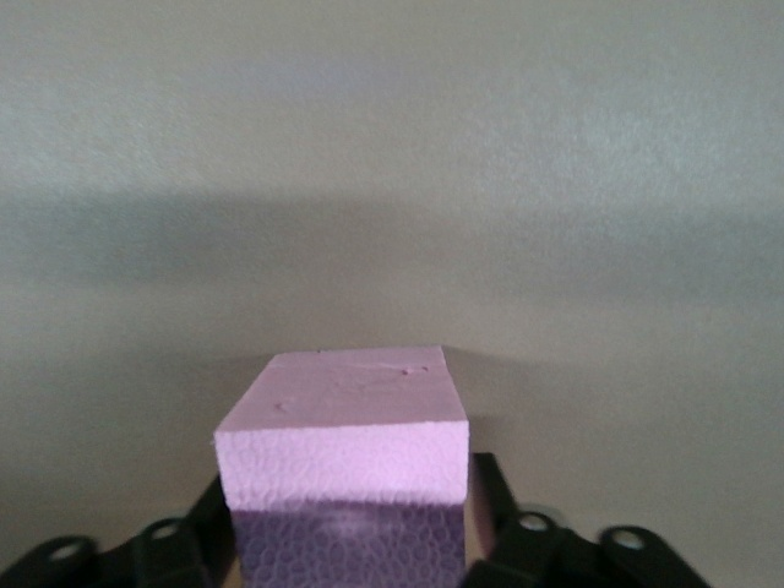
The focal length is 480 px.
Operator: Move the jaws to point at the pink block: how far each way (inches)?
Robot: left: 0.1 inches; up: 1.1 inches
